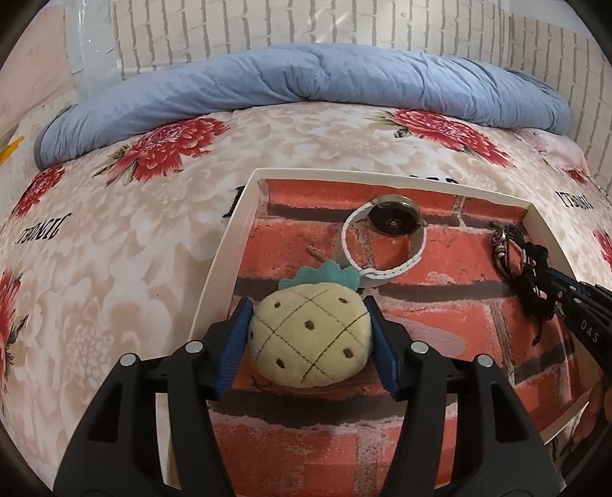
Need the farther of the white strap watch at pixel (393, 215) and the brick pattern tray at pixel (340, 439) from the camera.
white strap watch
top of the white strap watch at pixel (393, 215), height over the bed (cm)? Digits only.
3.9
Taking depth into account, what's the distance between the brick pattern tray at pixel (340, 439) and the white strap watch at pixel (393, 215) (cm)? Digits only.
15.5
